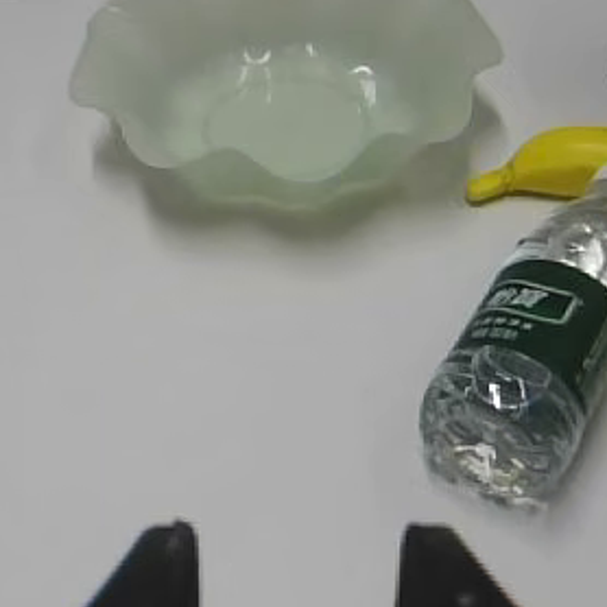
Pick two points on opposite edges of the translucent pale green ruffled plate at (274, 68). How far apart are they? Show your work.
Real span ≈ 19.9 cm
Edge pixels: (82, 54), (473, 88)
Apparent span = √((473 − 82)² + (88 − 54)²) = 392 px
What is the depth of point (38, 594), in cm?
39.0
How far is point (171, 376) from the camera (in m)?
0.460
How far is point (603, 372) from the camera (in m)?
0.405
